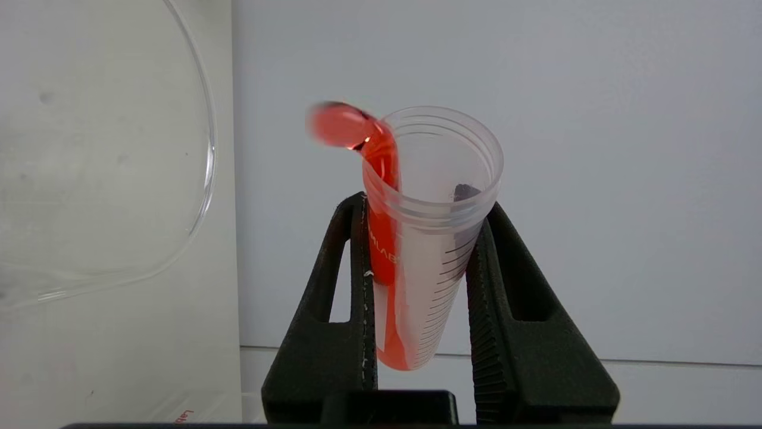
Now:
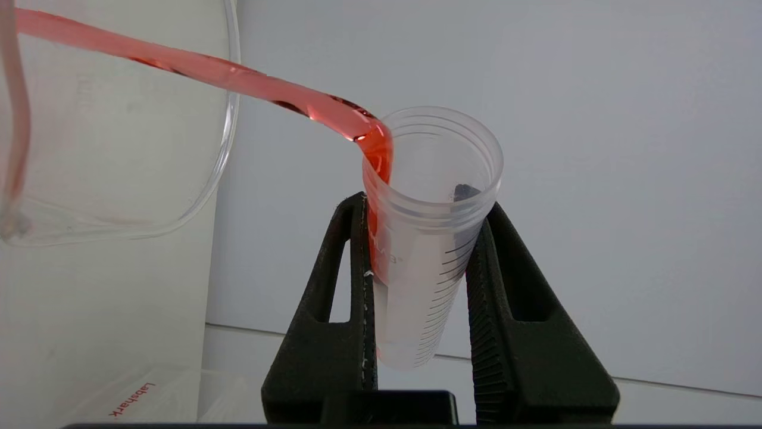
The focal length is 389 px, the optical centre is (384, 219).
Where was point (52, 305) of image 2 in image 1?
[86, 345]
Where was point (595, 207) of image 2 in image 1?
[615, 188]
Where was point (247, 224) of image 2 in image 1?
[267, 246]
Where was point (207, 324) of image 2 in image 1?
[241, 346]
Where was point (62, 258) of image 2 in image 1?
[91, 300]
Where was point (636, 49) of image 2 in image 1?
[638, 19]
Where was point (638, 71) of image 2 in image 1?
[643, 42]
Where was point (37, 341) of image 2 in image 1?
[77, 379]
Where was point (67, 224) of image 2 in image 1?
[92, 268]
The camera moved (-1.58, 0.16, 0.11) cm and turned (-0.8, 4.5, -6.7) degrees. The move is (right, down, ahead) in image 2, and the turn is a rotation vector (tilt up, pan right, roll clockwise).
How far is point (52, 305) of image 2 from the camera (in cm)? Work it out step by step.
Match in image 1: (86, 345)
Lens distortion: small
Without the rotation = (86, 345) rotated by (0.8, -4.5, 6.7) degrees = (22, 308)
Disparity in x = 22 - 52 = -30 px
Pixels from centre = 22 - 384 = -362 px
Depth = (focal length * move right - pixels from centre * move ahead) / disparity = (389 * (-1.58) - (-362) * 0.11) / (-30) = (-614.62 - (-39.82)) / (-30) = -574.8 / (-30) = 19.2 cm
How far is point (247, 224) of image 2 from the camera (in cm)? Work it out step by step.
Match in image 1: (267, 246)
Lens distortion: small
Without the rotation = (267, 246) rotated by (0.8, -4.5, 6.7) degrees = (231, 225)
Disparity in x = 231 - 247 = -16 px
Pixels from centre = 231 - 384 = -153 px
Depth = (focal length * move right - pixels from centre * move ahead) / disparity = (389 * (-1.58) - (-153) * 0.11) / (-16) = (-614.62 - (-16.83)) / (-16) = -597.79 / (-16) = 37.4 cm
